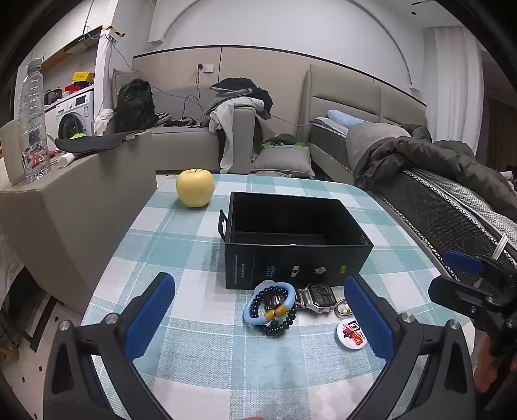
Tell me which of the yellow apple and the metal watch is more distant from the lens.
the yellow apple
Tell me if the yellow apple would slide into a 1 inch opening without touching the sides. Return a boolean.
false
